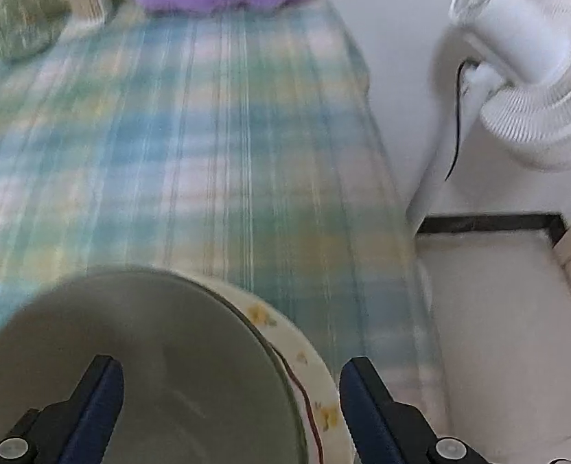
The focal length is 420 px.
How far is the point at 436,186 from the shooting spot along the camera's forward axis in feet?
2.32

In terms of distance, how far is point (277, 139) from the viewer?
0.35 meters

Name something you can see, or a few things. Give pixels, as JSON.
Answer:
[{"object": "bowl", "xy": [165, 439]}]

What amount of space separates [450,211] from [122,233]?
975 millimetres

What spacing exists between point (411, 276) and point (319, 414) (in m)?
0.13

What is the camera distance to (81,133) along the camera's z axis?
357 millimetres

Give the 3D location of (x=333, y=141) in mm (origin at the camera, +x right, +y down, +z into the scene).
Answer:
(41, -75, 348)

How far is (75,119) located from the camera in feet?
1.21

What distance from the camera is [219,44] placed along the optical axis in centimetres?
43.5

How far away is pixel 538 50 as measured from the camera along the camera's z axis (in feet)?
1.40

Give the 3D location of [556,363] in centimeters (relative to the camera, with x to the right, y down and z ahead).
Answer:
(76.6, 34.2, 95.6)

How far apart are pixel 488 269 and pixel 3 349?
120.3 cm

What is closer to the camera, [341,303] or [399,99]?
[341,303]

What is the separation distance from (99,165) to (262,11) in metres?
0.29

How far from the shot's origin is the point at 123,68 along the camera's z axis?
16.29 inches

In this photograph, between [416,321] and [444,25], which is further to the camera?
[444,25]

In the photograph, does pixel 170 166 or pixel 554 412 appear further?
pixel 554 412

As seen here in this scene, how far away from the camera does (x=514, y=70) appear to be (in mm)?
470
